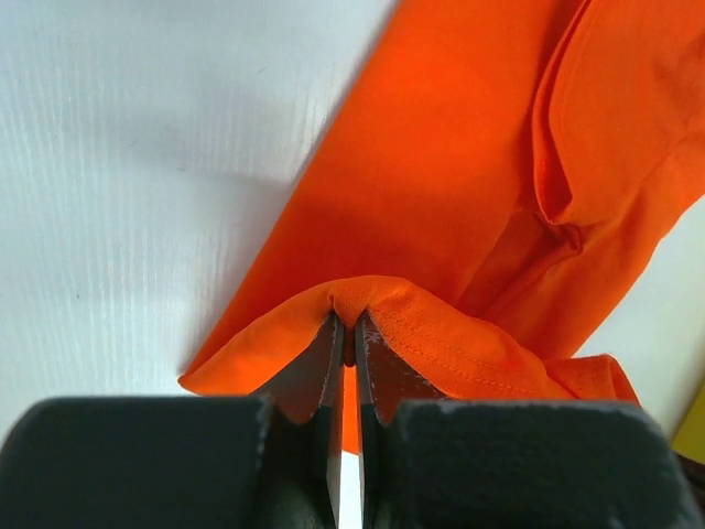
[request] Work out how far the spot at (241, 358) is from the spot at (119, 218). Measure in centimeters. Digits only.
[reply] 8.9
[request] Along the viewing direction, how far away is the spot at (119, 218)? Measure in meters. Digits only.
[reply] 0.205
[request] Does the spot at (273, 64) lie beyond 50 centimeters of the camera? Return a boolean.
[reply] false
